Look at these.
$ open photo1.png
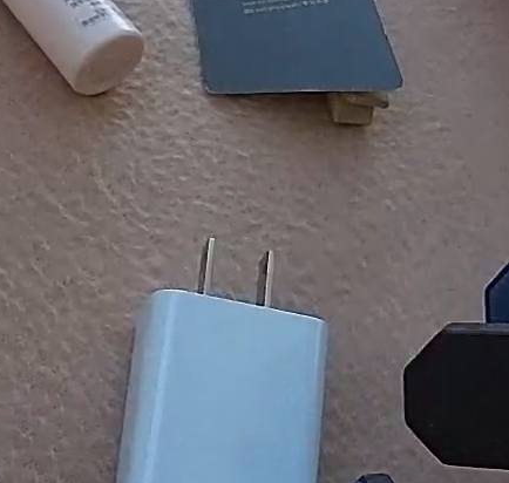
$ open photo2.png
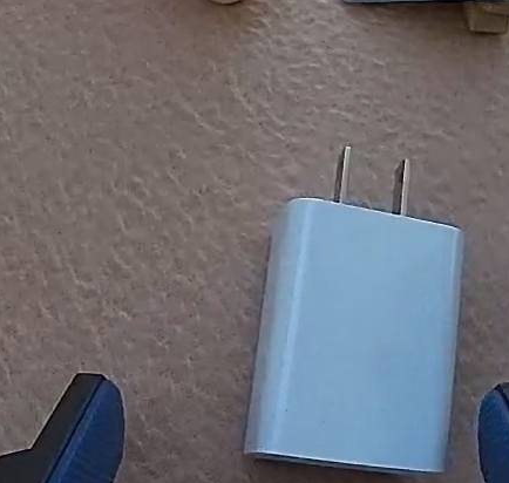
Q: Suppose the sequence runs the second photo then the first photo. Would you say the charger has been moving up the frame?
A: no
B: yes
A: A
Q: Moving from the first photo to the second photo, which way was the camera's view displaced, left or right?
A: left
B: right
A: A
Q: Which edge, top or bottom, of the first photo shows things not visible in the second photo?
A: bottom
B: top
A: B
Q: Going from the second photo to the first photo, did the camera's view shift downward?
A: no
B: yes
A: A
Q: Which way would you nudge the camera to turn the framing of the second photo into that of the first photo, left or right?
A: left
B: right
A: B
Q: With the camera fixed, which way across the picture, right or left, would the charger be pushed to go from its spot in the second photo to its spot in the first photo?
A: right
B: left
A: B
